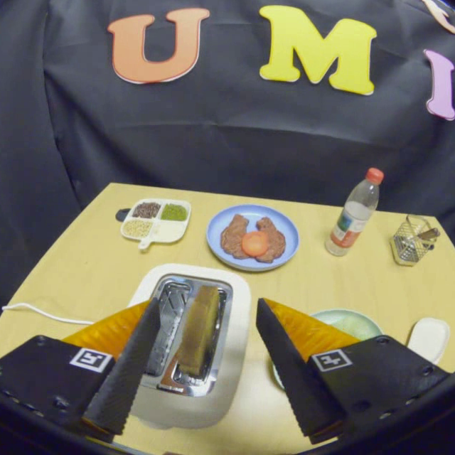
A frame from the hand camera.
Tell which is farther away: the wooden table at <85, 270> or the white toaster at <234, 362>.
The wooden table

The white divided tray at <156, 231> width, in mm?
Approximately 158 mm

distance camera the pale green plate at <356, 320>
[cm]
Approximately 28.3 cm

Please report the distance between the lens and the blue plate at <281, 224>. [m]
Approximately 0.533 m

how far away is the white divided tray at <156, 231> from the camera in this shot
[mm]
Approximately 495 mm

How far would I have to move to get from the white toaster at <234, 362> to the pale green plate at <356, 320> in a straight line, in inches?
Approximately 10.9 in

